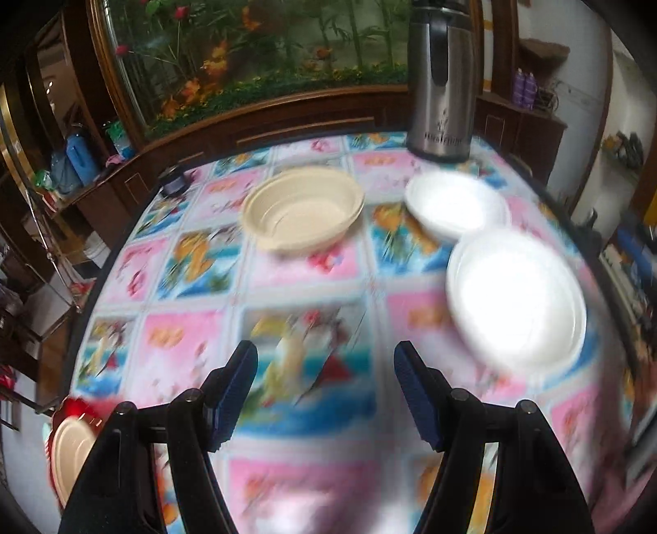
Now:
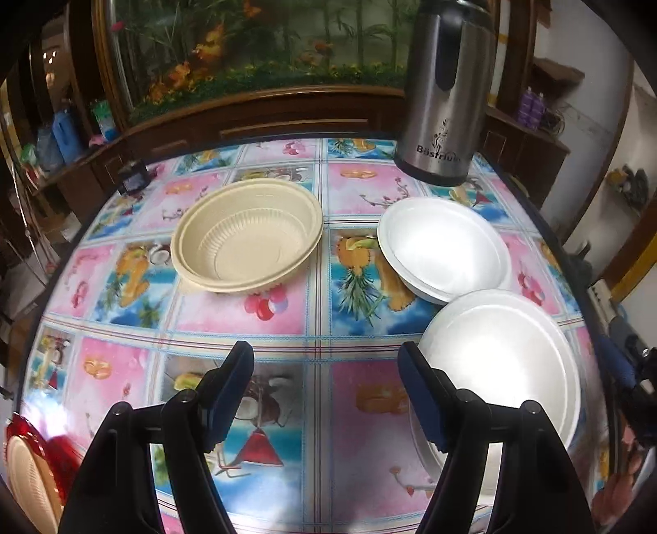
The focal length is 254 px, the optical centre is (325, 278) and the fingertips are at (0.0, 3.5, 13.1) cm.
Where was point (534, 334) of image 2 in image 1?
[536, 261]
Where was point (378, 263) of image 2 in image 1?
[408, 222]
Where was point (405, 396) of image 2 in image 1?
[446, 313]
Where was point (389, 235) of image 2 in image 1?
[414, 199]
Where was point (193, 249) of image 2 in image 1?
[257, 224]
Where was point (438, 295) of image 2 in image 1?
[458, 237]
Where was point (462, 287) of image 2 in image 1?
[474, 231]
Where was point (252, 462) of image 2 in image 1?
[330, 380]
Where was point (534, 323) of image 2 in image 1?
[536, 254]
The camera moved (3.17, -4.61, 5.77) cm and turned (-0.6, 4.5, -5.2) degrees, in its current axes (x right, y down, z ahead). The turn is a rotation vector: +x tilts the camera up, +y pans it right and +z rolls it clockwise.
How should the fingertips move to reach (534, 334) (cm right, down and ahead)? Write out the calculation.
In image 1: (536, 261)
Lens distortion: too large to triangulate
Depth ≈ 14.4 cm
Right of the camera ≈ 16.3 cm
Down from the camera ≈ 4.3 cm
From the fingertips = (right, down, depth) − fingertips = (16.3, 4.3, 14.4) − (0.0, 3.5, 13.1) = (16.3, 0.8, 1.3) cm
Between the fingers? no
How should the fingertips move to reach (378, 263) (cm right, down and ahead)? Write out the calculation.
In image 1: (408, 222)
Lens distortion: small
With the camera's turn undone = (408, 222) rotated by (0.6, -4.5, 5.2) degrees = (391, 227)
Shift in y = 227 − 263 = -36 px
Pixels from centre = 227 − 278 = -51 px
Depth = (focal length × move down − pixels from centre × move ahead) / shift = (254 × (-4.61) − (-51) × 5.77) / (-36) = (-1170.94 − (-294.27)) / (-36) = -876.67 / (-36) = 24.4 cm
Right of the camera = (x − centre x) × depth / focal length = (378 − 325) × 24.4 / 254 = 5.1 cm
Down from the camera = (y − centre y) × depth / focal length = (263 − 278) × 24.4 / 254 = -1.4 cm
From the fingertips = (right, down, depth) − fingertips = (5.1, -1.4, 24.4) − (0.0, 3.5, 13.1) = (5.1, -4.9, 11.3) cm
Between the fingers? no
